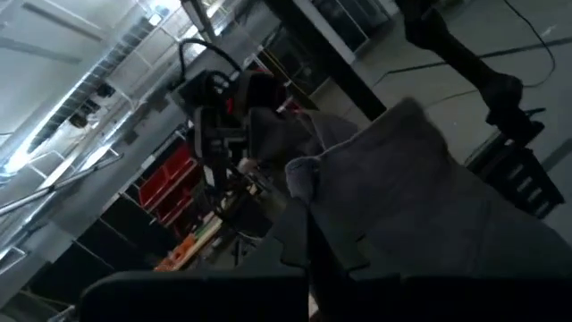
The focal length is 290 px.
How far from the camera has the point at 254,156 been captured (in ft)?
1.09

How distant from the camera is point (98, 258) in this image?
12.688 feet

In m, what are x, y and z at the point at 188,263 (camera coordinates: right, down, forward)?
(-0.923, 0.917, 2.651)

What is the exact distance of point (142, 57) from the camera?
158.49 inches

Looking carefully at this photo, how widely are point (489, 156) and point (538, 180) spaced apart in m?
0.12

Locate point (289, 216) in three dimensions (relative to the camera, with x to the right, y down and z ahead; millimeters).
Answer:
(0, 16, 88)

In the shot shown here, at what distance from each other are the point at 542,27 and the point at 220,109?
10.259 feet

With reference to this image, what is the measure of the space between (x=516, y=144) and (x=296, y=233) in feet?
2.77

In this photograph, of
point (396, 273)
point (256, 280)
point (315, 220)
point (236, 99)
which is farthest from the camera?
point (236, 99)

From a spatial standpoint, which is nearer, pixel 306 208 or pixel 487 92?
pixel 306 208

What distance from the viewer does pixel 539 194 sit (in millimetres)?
713

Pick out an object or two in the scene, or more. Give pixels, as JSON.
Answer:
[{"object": "fabric", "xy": [420, 198]}]

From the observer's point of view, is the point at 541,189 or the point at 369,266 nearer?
the point at 369,266

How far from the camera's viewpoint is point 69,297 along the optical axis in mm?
3790

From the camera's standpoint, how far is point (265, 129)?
0.33 m

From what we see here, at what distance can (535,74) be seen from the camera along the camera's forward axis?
2.02 metres

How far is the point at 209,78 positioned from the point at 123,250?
14.122 ft

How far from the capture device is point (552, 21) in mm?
2318
